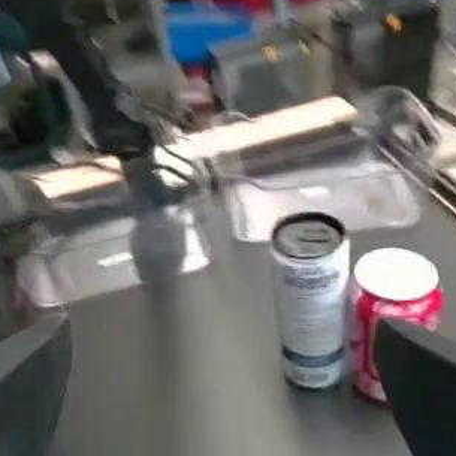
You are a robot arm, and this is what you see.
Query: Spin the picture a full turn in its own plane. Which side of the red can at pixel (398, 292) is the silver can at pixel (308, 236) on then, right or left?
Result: left
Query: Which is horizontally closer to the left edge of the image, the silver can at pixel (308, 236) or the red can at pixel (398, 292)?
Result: the silver can
